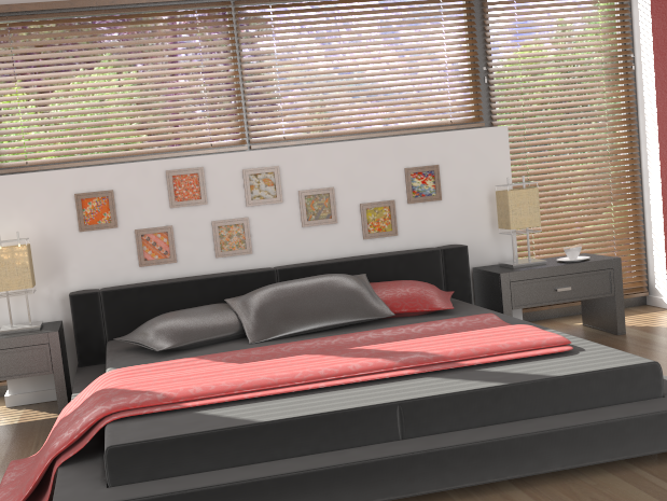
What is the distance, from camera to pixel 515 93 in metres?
5.78

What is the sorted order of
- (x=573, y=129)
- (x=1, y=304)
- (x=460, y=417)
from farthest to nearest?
(x=573, y=129) > (x=1, y=304) > (x=460, y=417)

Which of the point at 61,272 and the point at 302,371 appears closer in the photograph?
the point at 302,371

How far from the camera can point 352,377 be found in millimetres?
3333

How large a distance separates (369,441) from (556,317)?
3.24 meters

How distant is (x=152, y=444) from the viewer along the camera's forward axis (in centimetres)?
285

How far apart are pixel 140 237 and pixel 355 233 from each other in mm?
1175

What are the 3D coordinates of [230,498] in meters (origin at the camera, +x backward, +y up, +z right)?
(-2.75, -0.72, -0.30)

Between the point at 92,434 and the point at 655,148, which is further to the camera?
the point at 655,148

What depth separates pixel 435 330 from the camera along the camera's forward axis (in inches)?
159

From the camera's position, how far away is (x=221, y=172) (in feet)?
16.9

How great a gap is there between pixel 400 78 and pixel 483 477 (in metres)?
3.18

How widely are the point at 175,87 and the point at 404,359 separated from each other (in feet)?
8.59

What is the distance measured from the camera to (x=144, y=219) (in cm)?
506

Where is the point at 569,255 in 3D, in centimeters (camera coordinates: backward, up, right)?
(-528, -3, 129)

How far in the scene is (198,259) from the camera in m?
5.14

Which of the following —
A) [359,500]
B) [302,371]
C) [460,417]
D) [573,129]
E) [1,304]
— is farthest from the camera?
[573,129]

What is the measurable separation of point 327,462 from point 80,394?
139 cm

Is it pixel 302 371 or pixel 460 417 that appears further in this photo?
pixel 302 371

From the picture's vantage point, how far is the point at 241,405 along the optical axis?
3.17 metres

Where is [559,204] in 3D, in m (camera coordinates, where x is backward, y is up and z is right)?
(-5.90, 0.28, 1.38)

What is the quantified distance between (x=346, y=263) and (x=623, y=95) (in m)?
2.14

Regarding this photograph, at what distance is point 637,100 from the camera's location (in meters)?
6.00
